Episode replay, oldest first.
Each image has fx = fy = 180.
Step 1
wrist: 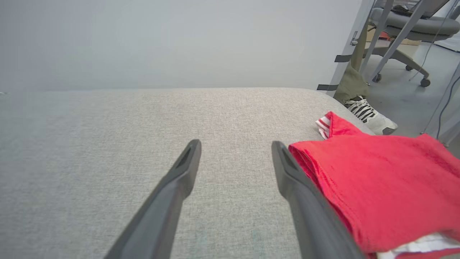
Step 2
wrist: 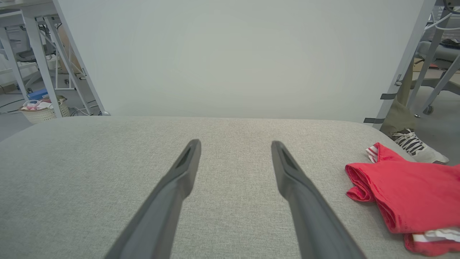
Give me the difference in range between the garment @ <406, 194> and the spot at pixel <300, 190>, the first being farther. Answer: 0.165 m.
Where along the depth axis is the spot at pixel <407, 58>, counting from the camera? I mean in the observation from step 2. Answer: 0.506 m.
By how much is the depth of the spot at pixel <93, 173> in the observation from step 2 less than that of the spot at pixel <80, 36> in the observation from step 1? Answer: 0.159 m.
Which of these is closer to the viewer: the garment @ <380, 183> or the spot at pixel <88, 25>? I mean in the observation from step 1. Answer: The garment @ <380, 183>.
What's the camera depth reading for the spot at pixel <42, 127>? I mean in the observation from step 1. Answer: 0.253 m.
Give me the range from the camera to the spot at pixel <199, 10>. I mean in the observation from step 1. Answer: 0.445 m.
